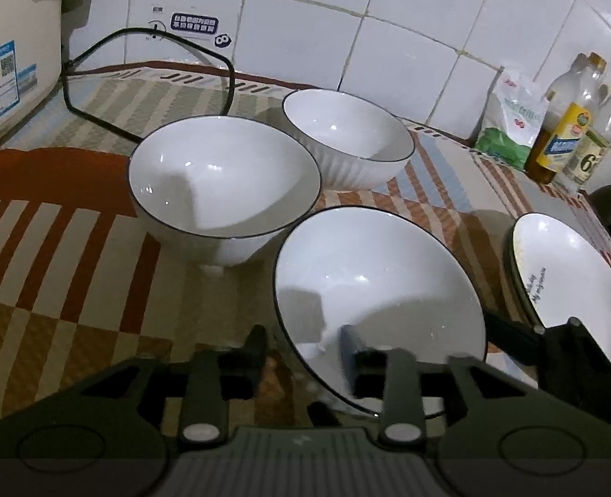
what's the gap in depth from the sun-print plate near x=572, y=286 to the bag near x=513, y=121
[centimeters] -> 15.8
So how far away from us is point x=68, y=353 in this picture, in centimeters? -> 15.1
depth of point x=57, y=19
[centimeters] -> 23.8
What's the distance from my viewpoint to point x=395, y=302, in centimeters? -> 20.2
